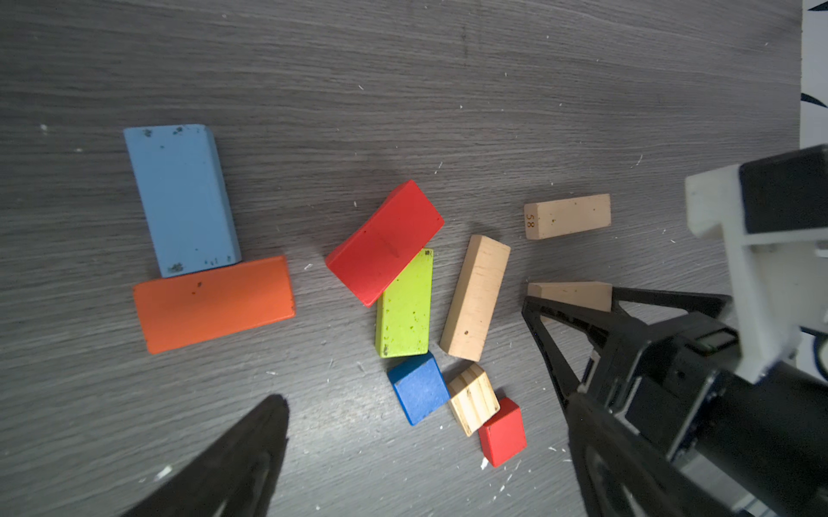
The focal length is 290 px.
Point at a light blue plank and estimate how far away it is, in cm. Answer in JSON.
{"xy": [174, 157], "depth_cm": 12.5}
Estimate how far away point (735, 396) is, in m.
0.121
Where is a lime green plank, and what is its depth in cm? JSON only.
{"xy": [403, 304], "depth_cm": 16.8}
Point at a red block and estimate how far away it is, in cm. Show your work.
Location: (372, 257)
Edges: (345, 285), (428, 201)
Apparent span = √((428 − 345)² + (285 − 201)²) = 118 px
Actual span ≈ 5.9 cm
Distance = focal length × actual span / apparent span = 290 × 5.9 / 118 = 14.5 cm
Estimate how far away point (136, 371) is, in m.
0.136
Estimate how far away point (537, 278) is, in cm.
22.5
